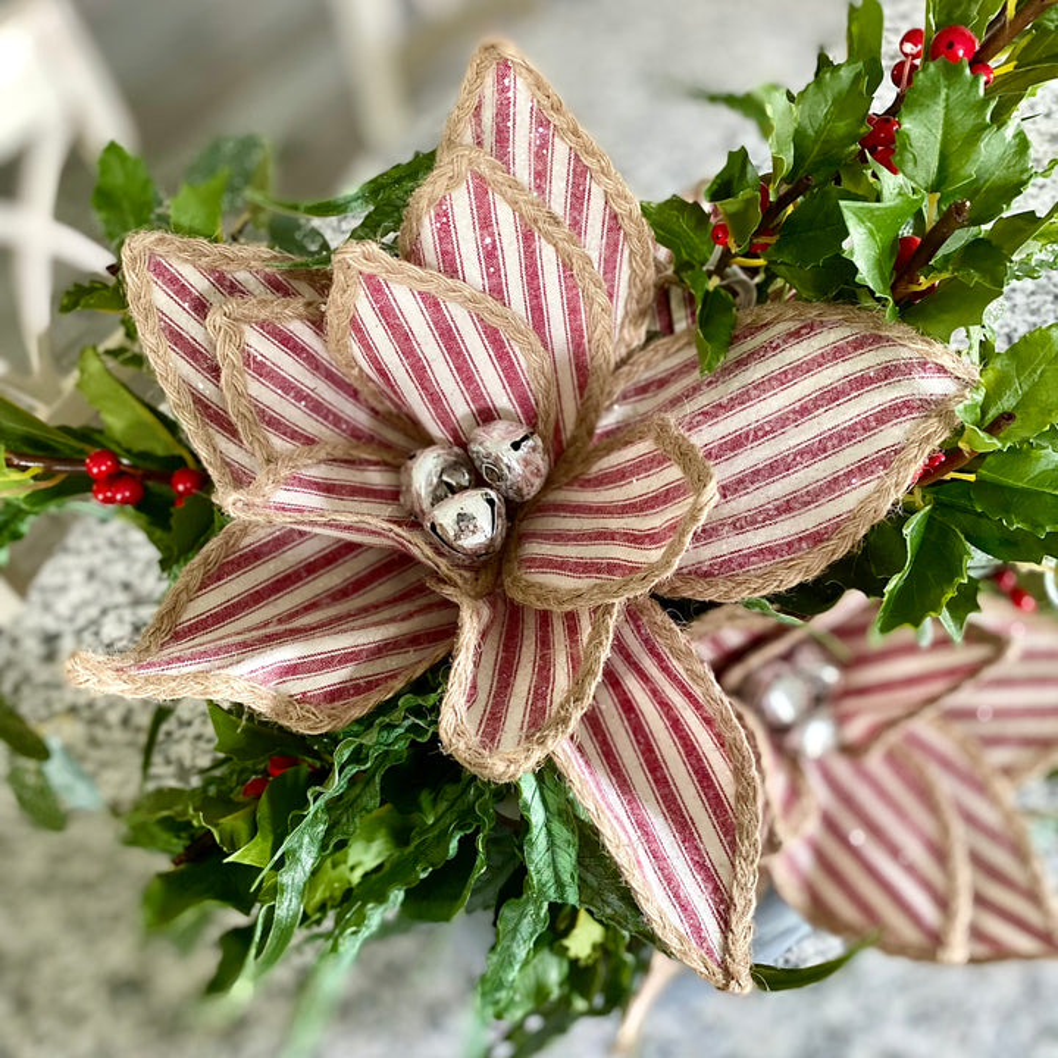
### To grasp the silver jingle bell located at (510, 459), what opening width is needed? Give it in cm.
I'd say 2.6 centimetres.

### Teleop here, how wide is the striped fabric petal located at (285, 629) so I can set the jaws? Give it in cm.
The striped fabric petal located at (285, 629): about 5.9 centimetres.

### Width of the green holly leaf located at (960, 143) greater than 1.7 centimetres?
yes

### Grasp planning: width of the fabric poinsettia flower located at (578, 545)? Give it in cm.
Around 23.8 centimetres, I'd say.

